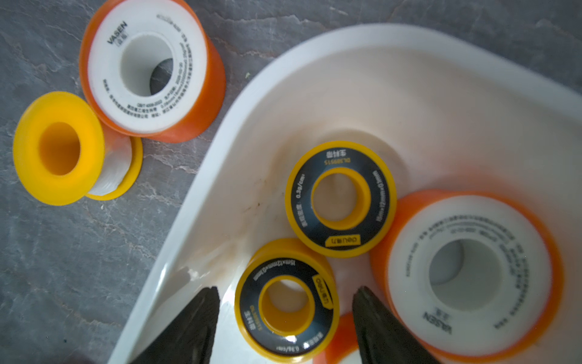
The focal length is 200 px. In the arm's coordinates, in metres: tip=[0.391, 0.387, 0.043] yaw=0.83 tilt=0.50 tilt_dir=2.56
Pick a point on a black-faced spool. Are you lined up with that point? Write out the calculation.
Black-faced spool: at (252, 315)
Spot straight below the gripper: (287, 287)
Error right in the picture ≈ -0.018 m
Error up in the picture ≈ -0.014 m
Picture right, in the arm's axes = (cos(yaw), sin(yaw)) = (cos(0.83), sin(0.83)) = (0.675, 0.738)
Picture up, in the arm's axes = (-sin(yaw), cos(yaw)) = (-0.738, 0.675)
Move = error right · picture right + error up · picture up = -0.018 · (0.675, 0.738) + (-0.014) · (-0.738, 0.675) = (-0.002, -0.023) m
Target = tip + move = (0.391, 0.387) + (-0.002, -0.023) = (0.389, 0.364) m
Length of the move = √((-0.002)² + (-0.023)²) = 0.023 m
Lined up (within 0.02 m)? 0.023 ≥ 0.02, so no
